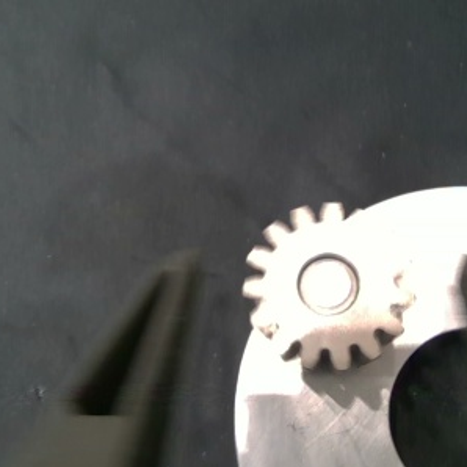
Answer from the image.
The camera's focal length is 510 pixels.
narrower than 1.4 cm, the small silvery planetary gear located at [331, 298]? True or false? false
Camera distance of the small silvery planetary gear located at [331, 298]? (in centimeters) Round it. 12
